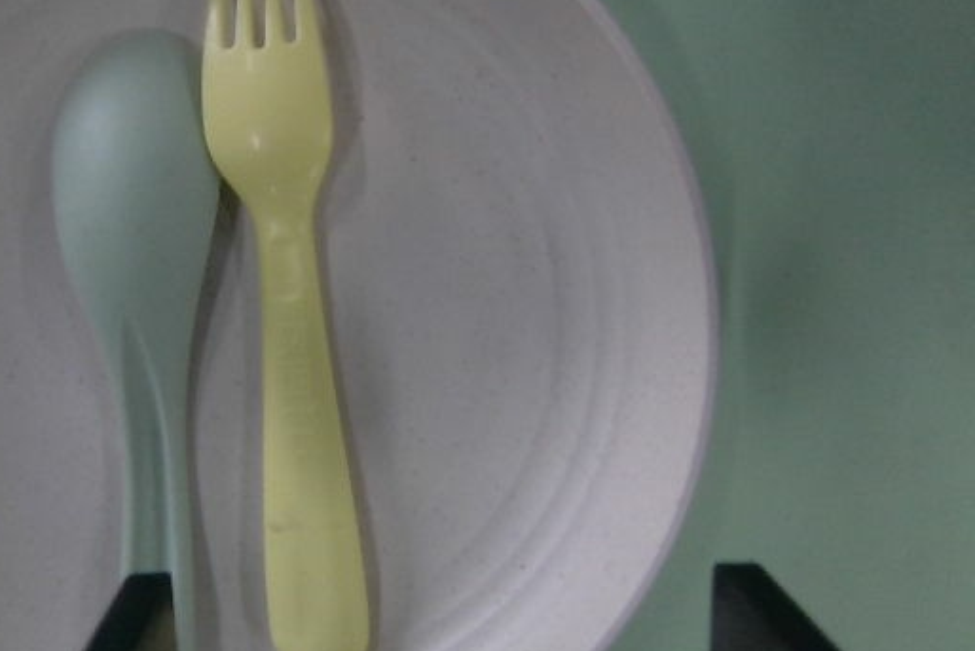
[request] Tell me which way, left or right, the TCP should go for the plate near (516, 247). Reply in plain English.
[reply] For alignment with the plate near (516, 247), the direction of travel is right.
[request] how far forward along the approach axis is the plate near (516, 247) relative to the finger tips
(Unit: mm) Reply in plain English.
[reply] Counting only the direction the gripper points, the plate near (516, 247) is ahead of the jaw tips by 33 mm.
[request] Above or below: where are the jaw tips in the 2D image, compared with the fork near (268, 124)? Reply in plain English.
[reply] The jaw tips appear below the fork near (268, 124) in the 2D image.
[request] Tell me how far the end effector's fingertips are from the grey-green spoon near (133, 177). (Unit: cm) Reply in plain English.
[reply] Measured at the fingertips, my distance to the grey-green spoon near (133, 177) is 9.7 cm.
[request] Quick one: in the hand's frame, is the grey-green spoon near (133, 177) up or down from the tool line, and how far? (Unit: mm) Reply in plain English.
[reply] The up/down move of the end effector in its own frame that lines it up with the grey-green spoon near (133, 177) is 74 mm up.
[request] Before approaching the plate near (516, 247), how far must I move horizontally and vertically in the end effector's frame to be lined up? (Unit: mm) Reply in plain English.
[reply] The in-plane displacement from the gripper axis to the plate near (516, 247) amounts to 18 mm right and 60 mm up.
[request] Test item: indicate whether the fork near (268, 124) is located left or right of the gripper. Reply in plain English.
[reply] To line up with the fork near (268, 124), the gripper must shift left.
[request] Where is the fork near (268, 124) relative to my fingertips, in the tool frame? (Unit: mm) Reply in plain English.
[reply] The TCP reaches the fork near (268, 124) after a tool-frame translation of 32 mm left, 85 mm up and 21 mm forward.
